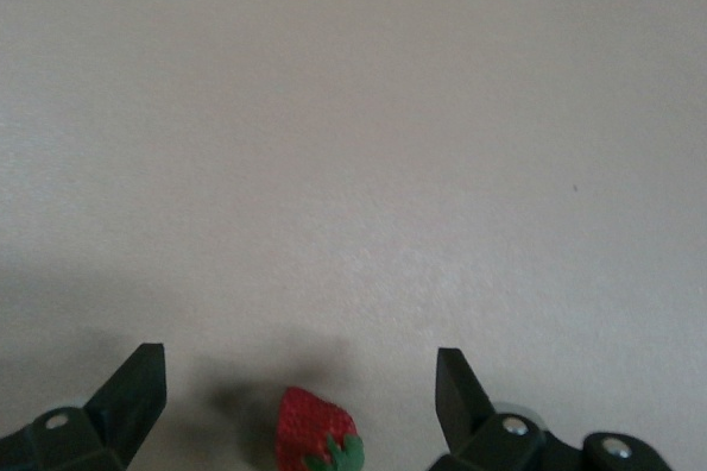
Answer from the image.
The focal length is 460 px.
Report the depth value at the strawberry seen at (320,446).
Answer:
Approximately 6.0 in.
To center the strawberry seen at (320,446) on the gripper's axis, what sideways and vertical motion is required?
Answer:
Right: 0.3 in, down: 0.7 in.
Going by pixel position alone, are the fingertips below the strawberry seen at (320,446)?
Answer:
No.
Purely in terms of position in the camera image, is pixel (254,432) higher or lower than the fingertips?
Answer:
Lower.
